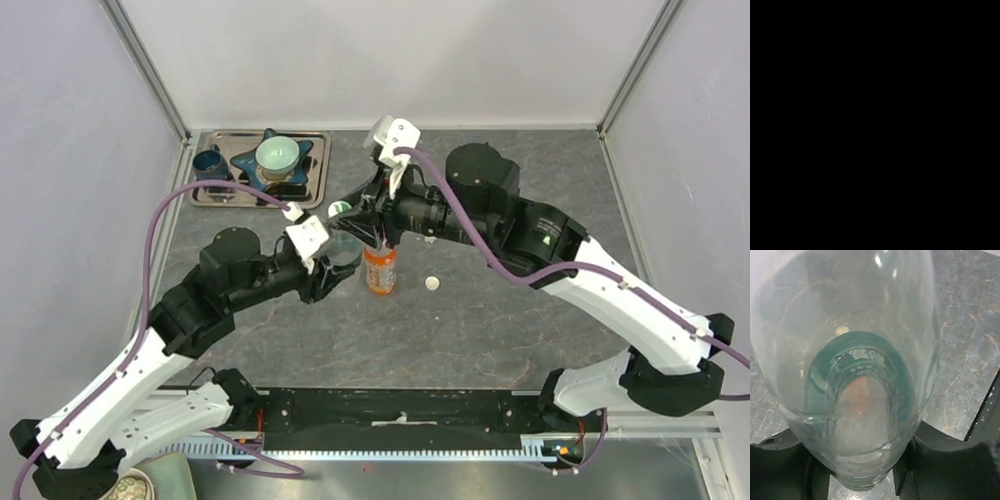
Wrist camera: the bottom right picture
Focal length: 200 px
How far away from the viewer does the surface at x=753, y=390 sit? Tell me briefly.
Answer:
46.5 centimeters or so.
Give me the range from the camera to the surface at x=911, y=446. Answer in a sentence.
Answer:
It's roughly 7.8 centimeters from the lens.
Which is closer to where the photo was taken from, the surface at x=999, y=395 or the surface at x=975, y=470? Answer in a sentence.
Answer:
The surface at x=975, y=470 is closer.
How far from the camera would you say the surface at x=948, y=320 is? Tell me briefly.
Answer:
Approximately 52.4 centimeters.
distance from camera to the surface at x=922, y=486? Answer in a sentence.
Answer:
It's 6.9 centimeters away.
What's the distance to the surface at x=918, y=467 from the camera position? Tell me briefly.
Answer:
6.8 centimeters.
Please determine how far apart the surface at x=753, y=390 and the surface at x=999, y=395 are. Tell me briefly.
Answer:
Around 54.9 centimeters.
